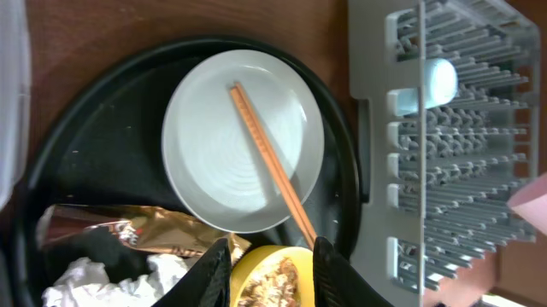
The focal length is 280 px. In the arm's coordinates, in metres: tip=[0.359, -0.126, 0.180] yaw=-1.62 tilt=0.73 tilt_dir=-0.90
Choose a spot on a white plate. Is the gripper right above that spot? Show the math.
White plate: pixel (223, 183)
Spot straight below the gripper: (157, 190)
Error right in the picture ≈ 0.064 m
Error up in the picture ≈ 0.003 m
Picture right, in the arm's axes = (cos(yaw), sin(yaw)) = (cos(-1.62), sin(-1.62)) = (-0.049, -0.999)
Picture up, in the arm's axes = (-sin(yaw), cos(yaw)) = (0.999, -0.049)
Move = error right × picture right + error up × picture up = 0.064 × (-0.049, -0.999) + 0.003 × (0.999, -0.049) = (0.000, -0.064) m
New position = tip + move = (0.359, -0.126) + (0.000, -0.064) = (0.359, -0.190) m
Length of the move = √(0.000² + (-0.064)²) = 0.064 m
Lined up (within 0.02 m)? 0.064 ≥ 0.02, so no
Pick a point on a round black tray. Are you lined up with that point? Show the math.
Round black tray: pixel (97, 167)
Spot straight below the gripper: (157, 190)
Error right in the picture ≈ -0.047 m
Error up in the picture ≈ 0.022 m
Picture right, in the arm's axes = (cos(yaw), sin(yaw)) = (cos(-1.62), sin(-1.62)) = (-0.049, -0.999)
Picture up, in the arm's axes = (-sin(yaw), cos(yaw)) = (0.999, -0.049)
Move = error right × picture right + error up × picture up = -0.047 × (-0.049, -0.999) + 0.022 × (0.999, -0.049) = (0.024, 0.046) m
New position = tip + move = (0.359, -0.126) + (0.024, 0.046) = (0.383, -0.080) m
Length of the move = √(0.024² + 0.046²) = 0.052 m
Lined up (within 0.02 m)? 0.052 ≥ 0.02, so no
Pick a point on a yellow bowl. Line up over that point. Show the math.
Yellow bowl: pixel (301, 255)
Spot straight below the gripper: (157, 190)
Error right in the picture ≈ 0.142 m
Error up in the picture ≈ -0.077 m
Picture right, in the arm's axes = (cos(yaw), sin(yaw)) = (cos(-1.62), sin(-1.62)) = (-0.049, -0.999)
Picture up, in the arm's axes = (-sin(yaw), cos(yaw)) = (0.999, -0.049)
Move = error right × picture right + error up × picture up = 0.142 × (-0.049, -0.999) + (-0.077) × (0.999, -0.049) = (-0.084, -0.138) m
New position = tip + move = (0.359, -0.126) + (-0.084, -0.138) = (0.275, -0.264) m
Length of the move = √((-0.084)² + (-0.138)²) = 0.162 m
Lined up already (within 0.02 m)? 0.162 ≥ 0.02, so no
